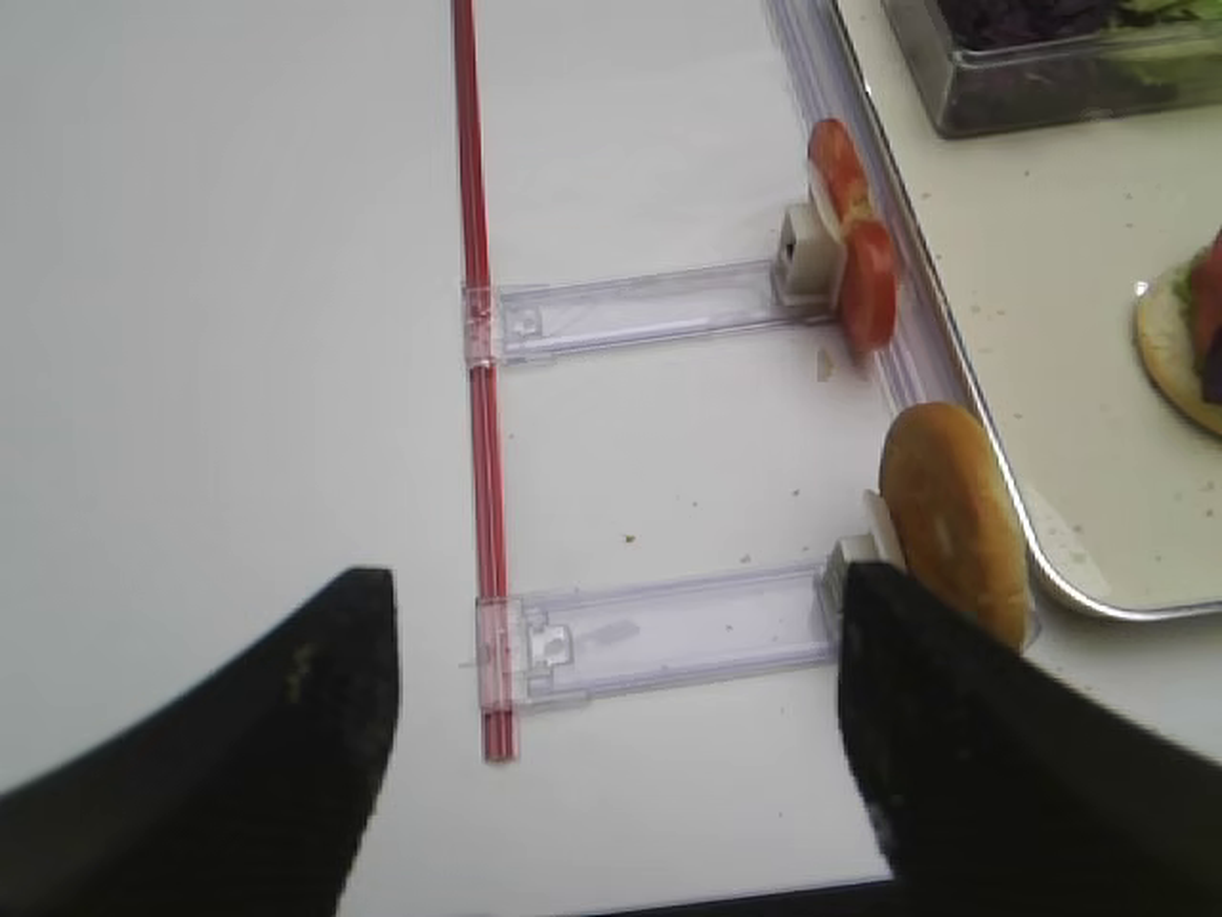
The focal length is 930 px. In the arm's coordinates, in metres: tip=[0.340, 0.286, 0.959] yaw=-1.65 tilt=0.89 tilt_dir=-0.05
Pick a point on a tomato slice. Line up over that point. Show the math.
Tomato slice: at (871, 276)
Where the gripper would land: (633, 821)
Error right in the image ≈ 0.088 m
Error up in the image ≈ 0.171 m
Image right, in the arm's axes = (cos(yaw), sin(yaw)) = (cos(-1.65), sin(-1.65)) = (-0.079, -0.997)
Image up, in the arm's axes = (-sin(yaw), cos(yaw)) = (0.997, -0.079)
Move = error right · image right + error up · image up = 0.088 · (-0.079, -0.997) + 0.171 · (0.997, -0.079) = (0.164, -0.101) m
New position = tip + move = (0.340, 0.286) + (0.164, -0.101) = (0.504, 0.185) m
Length of the move = √(0.164² + (-0.101)²) = 0.193 m
Lined up to begin with (within 0.02 m)? 0.193 ≥ 0.02, so no
